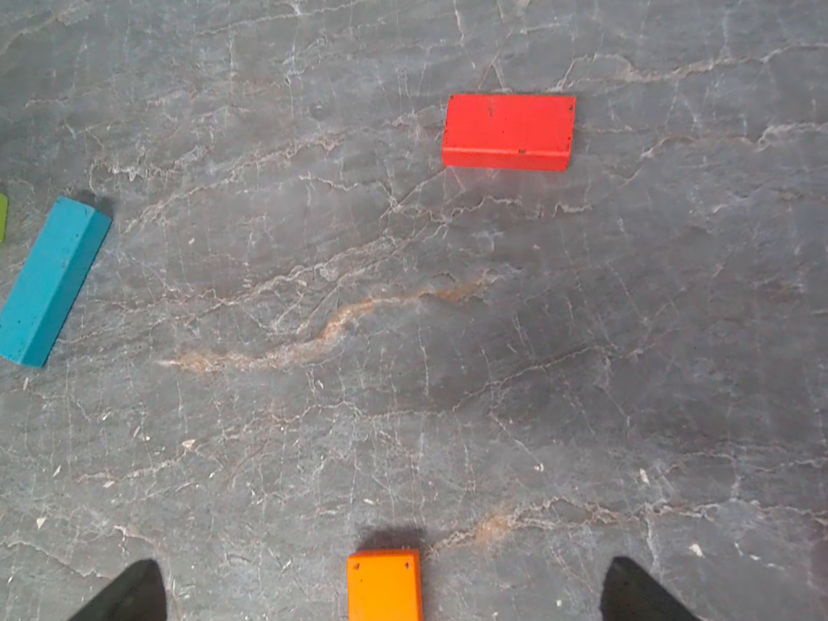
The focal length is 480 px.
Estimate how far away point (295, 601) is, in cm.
21.6
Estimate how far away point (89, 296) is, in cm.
27.9
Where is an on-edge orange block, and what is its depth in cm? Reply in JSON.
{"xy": [384, 614], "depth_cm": 19.4}
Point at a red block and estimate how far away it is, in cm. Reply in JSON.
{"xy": [504, 131], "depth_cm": 23.3}
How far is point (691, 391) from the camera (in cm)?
20.2
